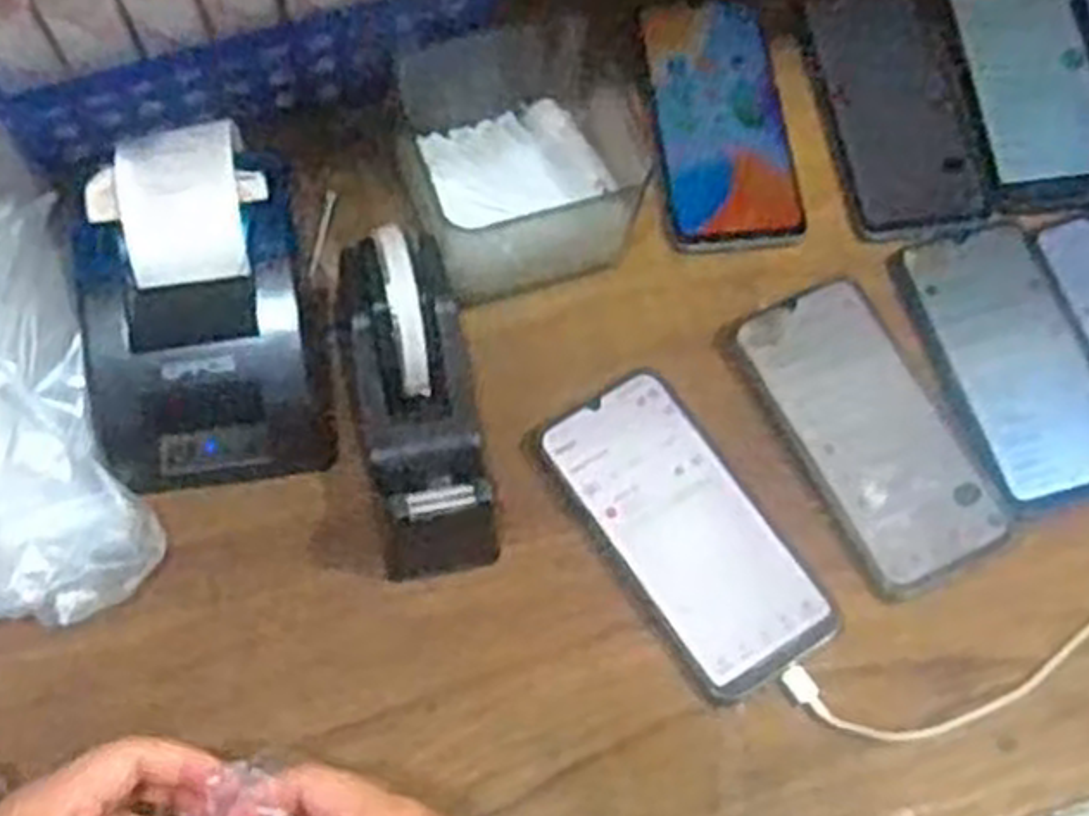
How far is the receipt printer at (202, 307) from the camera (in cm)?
65.8
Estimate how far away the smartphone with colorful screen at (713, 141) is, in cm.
74.4
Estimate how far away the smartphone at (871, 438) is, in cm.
68.0
